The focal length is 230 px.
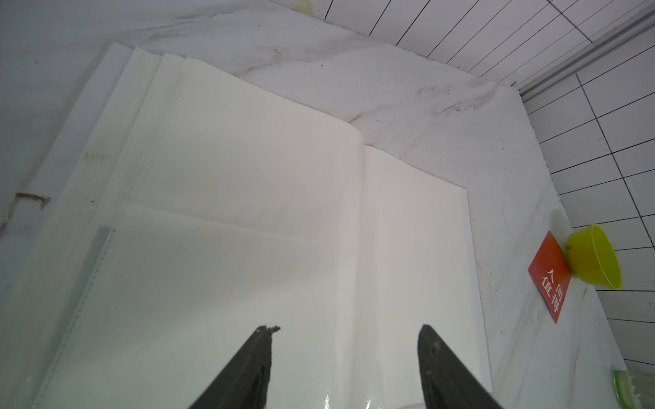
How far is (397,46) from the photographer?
38.7 cm

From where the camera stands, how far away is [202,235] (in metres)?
0.160

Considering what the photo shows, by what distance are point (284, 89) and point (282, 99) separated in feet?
0.046

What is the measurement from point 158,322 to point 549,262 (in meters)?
0.559

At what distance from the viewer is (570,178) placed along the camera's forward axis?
1.836 ft

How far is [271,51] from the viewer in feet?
0.790

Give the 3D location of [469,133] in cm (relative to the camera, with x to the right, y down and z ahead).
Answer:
(22.8, -11.7, 39.9)

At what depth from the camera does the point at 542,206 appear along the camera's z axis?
46.4 centimetres

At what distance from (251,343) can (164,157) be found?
0.483 feet

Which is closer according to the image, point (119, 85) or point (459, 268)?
point (119, 85)

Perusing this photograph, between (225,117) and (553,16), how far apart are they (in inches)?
22.36

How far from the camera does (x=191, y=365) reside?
0.140m

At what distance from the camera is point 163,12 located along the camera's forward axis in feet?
0.646

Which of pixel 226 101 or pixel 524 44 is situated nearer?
pixel 226 101

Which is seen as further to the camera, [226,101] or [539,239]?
[539,239]

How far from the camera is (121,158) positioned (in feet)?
0.508

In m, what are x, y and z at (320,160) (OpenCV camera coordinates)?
(-0.016, -0.040, 0.219)

